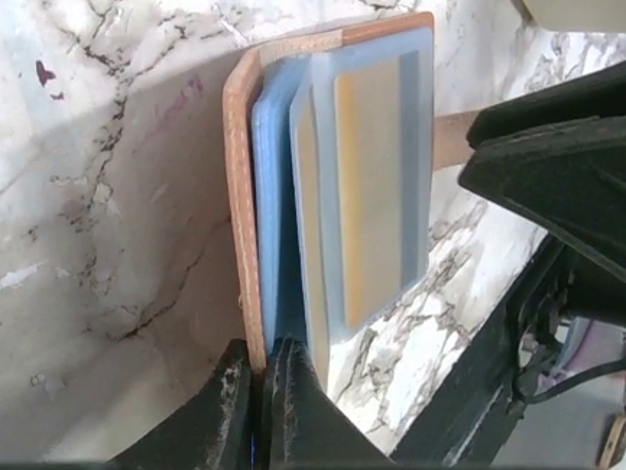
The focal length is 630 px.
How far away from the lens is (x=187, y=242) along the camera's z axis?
6.26 inches

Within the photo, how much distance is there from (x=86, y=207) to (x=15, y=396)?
0.139 feet

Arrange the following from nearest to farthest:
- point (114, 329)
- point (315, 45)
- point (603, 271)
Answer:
1. point (114, 329)
2. point (315, 45)
3. point (603, 271)

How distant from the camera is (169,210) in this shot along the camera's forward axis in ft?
0.50

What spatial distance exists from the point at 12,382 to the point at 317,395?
6.7 cm

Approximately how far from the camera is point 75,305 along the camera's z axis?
135 mm

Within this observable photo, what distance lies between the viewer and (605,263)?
7.39 inches

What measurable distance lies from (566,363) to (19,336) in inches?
18.07

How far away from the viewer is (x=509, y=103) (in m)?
0.20

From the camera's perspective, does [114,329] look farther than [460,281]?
No

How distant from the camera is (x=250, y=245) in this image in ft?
0.40

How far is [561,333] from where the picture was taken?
467 millimetres

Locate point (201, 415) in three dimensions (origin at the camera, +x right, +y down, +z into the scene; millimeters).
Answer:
(-17, 28, 94)

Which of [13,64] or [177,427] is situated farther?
[13,64]

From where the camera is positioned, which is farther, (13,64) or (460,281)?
(460,281)

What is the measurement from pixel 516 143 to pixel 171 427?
0.13m

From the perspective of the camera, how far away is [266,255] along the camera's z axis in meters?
0.12

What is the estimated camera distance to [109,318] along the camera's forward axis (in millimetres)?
143

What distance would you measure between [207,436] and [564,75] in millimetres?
360

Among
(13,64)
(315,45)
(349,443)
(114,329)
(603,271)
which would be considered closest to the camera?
(349,443)

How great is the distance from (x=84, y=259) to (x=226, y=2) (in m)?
0.07

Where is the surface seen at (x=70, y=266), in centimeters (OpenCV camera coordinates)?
(-5.2, 0.7, 13.3)

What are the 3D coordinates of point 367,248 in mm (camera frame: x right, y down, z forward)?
(18, 4, 205)
